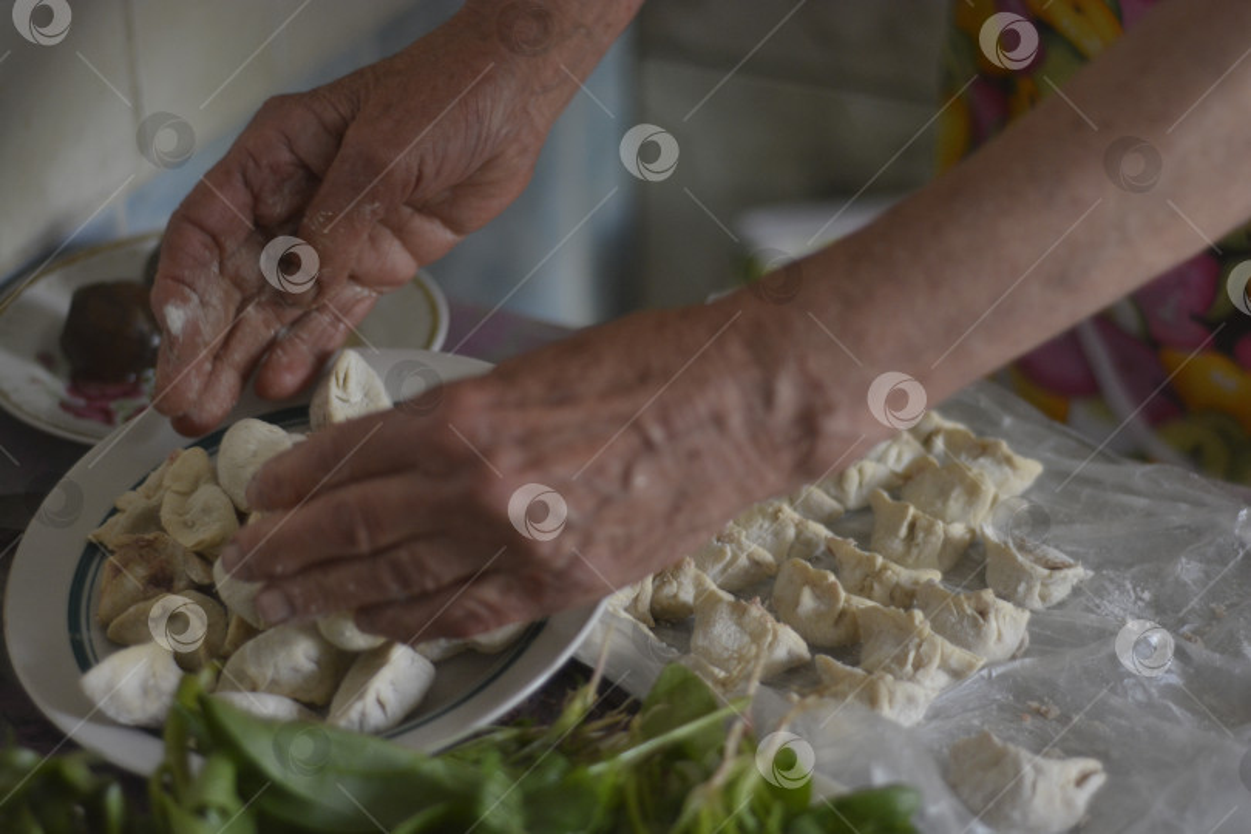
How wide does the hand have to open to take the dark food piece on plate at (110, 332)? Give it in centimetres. 4.6 centimetres.
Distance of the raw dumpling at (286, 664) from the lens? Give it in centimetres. 60.9 centimetres.
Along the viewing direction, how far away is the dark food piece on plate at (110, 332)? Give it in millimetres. 798 millimetres.
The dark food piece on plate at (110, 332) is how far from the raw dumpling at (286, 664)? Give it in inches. 9.9 inches.
